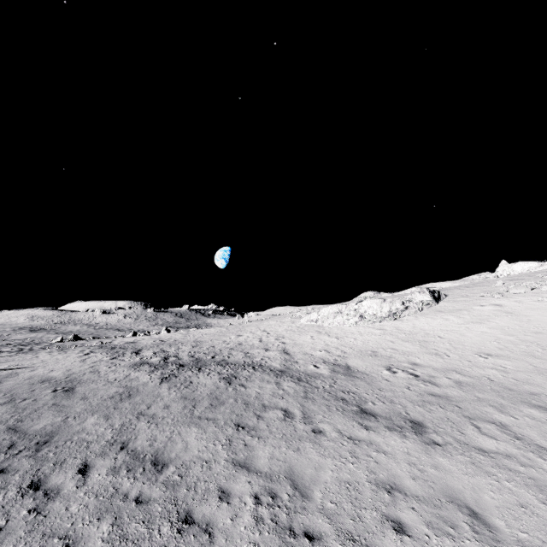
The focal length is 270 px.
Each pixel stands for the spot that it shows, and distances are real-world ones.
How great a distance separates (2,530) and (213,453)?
4.74 metres

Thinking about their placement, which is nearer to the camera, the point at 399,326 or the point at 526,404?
the point at 526,404

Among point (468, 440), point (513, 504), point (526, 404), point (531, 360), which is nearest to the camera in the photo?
point (513, 504)

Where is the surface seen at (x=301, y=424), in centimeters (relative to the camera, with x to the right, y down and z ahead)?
(107, 581, 1054)

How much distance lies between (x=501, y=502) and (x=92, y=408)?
14031 millimetres

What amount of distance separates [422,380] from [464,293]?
20581 mm

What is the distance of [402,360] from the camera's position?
1767cm

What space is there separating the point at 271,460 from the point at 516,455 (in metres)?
7.67

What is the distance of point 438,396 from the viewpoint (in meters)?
12.8

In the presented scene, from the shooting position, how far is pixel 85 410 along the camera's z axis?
440 inches

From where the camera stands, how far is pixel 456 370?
1539 cm

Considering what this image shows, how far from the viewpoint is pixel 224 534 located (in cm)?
586

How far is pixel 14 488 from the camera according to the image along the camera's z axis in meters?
6.84

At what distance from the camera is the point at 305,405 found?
12125mm

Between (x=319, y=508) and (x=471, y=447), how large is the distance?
594 centimetres

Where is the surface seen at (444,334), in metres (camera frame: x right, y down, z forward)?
(13.33, 4.76, 21.28)

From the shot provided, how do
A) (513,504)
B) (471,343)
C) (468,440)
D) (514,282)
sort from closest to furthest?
1. (513,504)
2. (468,440)
3. (471,343)
4. (514,282)

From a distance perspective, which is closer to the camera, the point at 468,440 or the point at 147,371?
the point at 468,440

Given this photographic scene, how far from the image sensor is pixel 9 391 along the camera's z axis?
43.4 ft

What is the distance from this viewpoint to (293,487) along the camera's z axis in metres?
7.27

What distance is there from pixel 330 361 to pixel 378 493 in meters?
11.7

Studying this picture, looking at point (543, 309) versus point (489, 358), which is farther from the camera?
point (543, 309)

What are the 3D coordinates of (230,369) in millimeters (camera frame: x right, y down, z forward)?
(-2779, 6191, 17609)
